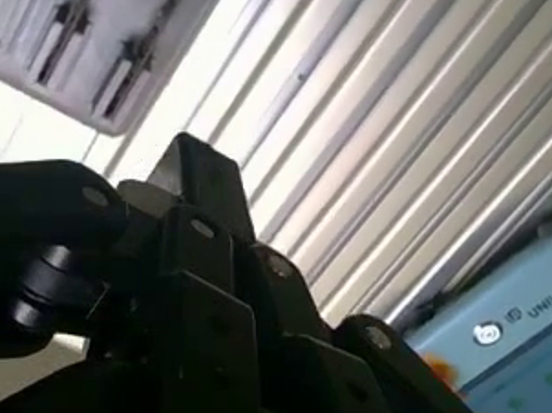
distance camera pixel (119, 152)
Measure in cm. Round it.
38
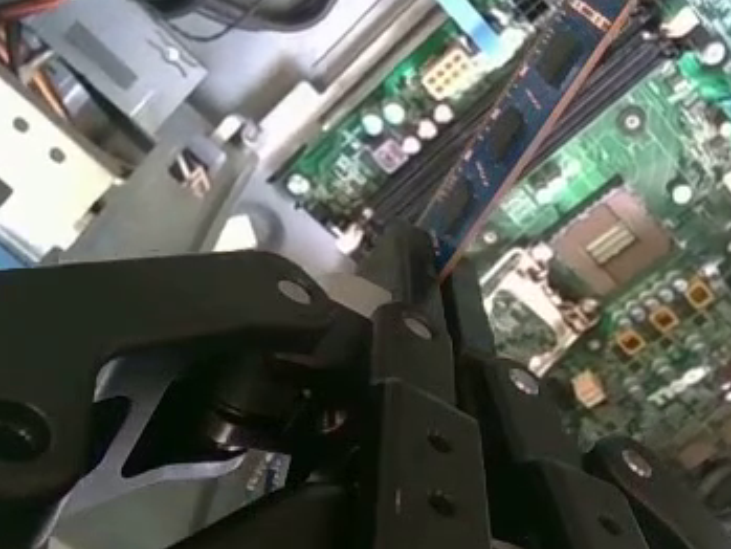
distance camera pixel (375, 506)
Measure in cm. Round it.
8
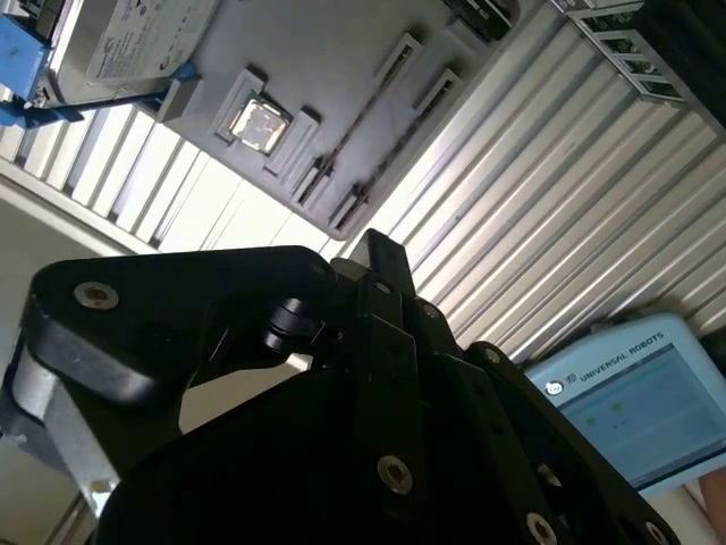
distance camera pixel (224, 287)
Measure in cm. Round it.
9
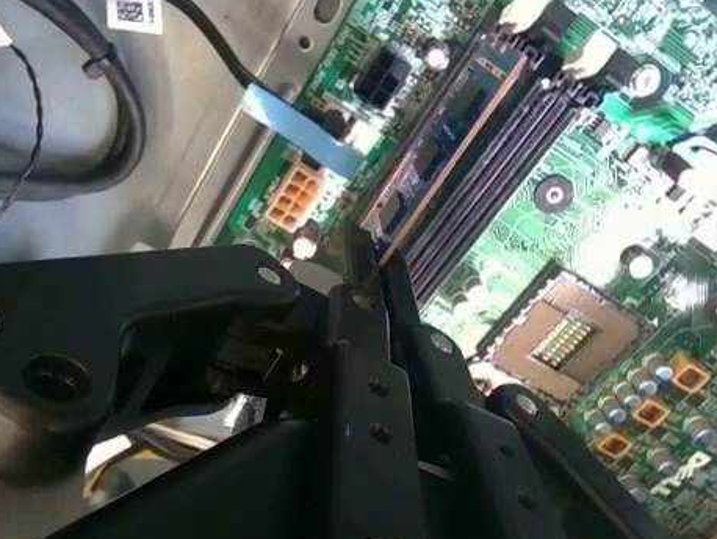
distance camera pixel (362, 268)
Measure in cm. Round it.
14
